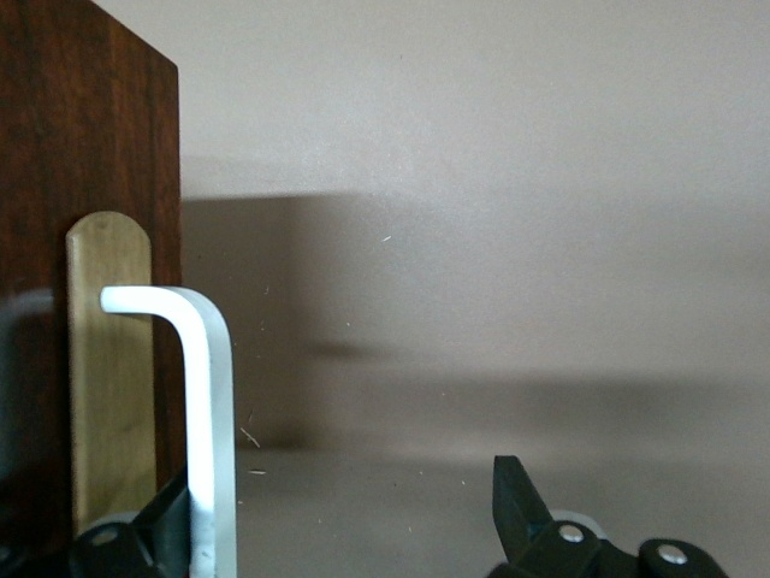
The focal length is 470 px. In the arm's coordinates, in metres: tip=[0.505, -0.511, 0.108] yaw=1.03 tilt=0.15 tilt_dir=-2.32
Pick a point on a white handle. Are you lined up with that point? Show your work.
White handle: pixel (199, 324)
Where the gripper would land: (401, 385)
Gap right in the picture ~ -0.032 m
Gap up in the picture ~ 0.057 m
Picture right, in the arm's axes = (cos(yaw), sin(yaw)) = (cos(1.03), sin(1.03)) = (0.515, 0.857)
Picture up, in the arm's axes = (-sin(yaw), cos(yaw)) = (-0.857, 0.515)
Move = gap right * picture right + gap up * picture up = -0.032 * (0.515, 0.857) + 0.057 * (-0.857, 0.515) = (-0.065, 0.002) m
New position = tip + move = (0.505, -0.511) + (-0.065, 0.002) = (0.440, -0.509) m
Distance to move = sqrt((-0.065)**2 + 0.002**2) = 0.065 m
Lined up (within 0.02 m)? 0.065 >= 0.02, so no
